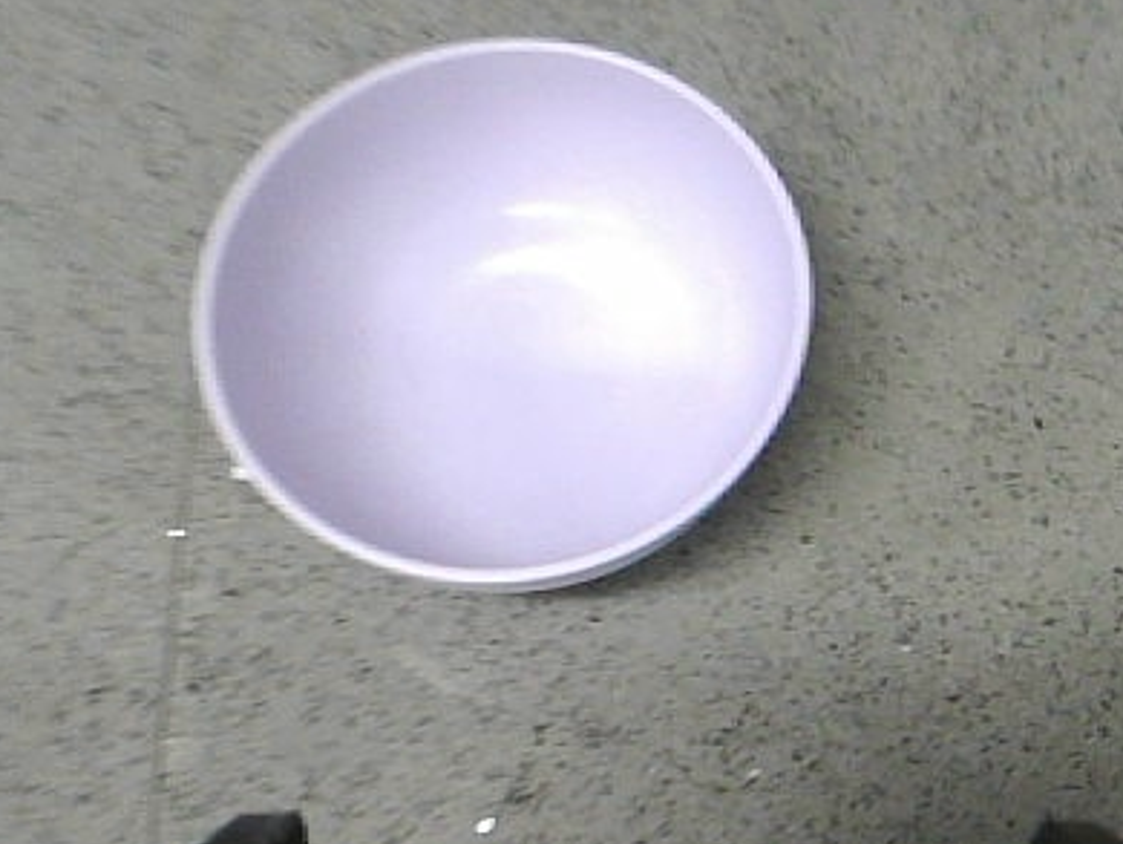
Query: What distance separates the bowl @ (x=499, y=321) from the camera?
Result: 0.359 m
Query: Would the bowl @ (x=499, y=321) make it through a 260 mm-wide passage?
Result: yes
